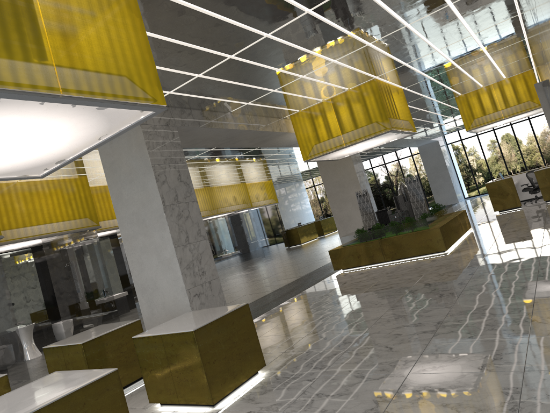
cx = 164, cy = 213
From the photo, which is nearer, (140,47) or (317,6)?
(140,47)

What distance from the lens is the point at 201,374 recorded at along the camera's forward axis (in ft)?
21.1

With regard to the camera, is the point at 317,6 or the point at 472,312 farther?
the point at 317,6

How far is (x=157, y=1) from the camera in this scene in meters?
6.79

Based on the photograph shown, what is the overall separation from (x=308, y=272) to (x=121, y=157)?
35.5 feet

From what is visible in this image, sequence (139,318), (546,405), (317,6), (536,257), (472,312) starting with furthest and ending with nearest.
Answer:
1. (139,318)
2. (536,257)
3. (317,6)
4. (472,312)
5. (546,405)

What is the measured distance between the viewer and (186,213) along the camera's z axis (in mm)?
11190

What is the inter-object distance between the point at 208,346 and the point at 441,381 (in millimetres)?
2886

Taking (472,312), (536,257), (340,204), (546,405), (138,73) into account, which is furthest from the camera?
(340,204)

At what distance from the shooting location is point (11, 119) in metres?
5.04

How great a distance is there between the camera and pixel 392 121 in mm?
14788

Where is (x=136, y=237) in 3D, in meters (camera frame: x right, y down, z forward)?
(-0.67, 0.60, 11.29)

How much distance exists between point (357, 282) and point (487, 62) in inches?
401

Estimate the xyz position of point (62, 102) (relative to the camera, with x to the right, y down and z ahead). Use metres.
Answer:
(-1.08, -1.19, 4.90)

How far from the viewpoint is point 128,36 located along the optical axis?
589 cm

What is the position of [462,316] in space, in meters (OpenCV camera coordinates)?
(4.94, 1.70, 7.59)

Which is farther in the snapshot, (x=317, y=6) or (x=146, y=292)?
(x=146, y=292)

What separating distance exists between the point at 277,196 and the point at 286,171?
8990 mm

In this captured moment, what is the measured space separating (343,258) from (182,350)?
37.5 ft

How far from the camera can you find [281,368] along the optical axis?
7453mm

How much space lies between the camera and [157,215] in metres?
10.8

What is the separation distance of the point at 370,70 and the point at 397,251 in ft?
19.4

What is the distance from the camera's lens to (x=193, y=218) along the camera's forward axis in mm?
11335
